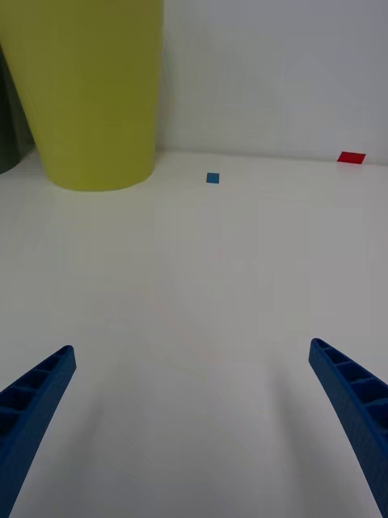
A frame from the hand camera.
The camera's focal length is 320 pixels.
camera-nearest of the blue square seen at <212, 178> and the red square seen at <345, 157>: blue square
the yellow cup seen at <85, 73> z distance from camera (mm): 329
